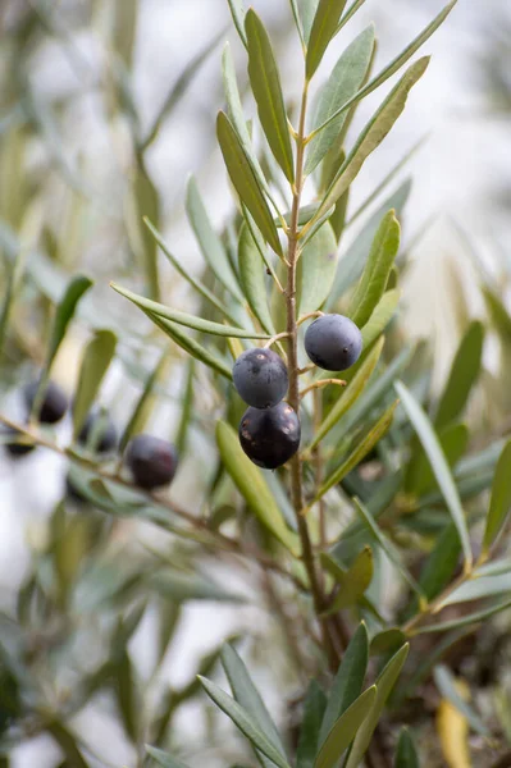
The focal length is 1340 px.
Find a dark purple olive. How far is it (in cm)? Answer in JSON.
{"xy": [270, 435], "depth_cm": 31.9}
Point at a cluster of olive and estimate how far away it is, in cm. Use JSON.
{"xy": [273, 385], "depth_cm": 30.7}
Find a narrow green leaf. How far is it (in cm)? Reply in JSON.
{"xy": [437, 465], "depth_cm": 37.2}
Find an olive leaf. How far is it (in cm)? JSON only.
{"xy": [268, 92], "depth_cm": 30.6}
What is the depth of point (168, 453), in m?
0.436
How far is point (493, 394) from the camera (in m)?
0.501
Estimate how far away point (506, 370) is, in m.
0.501
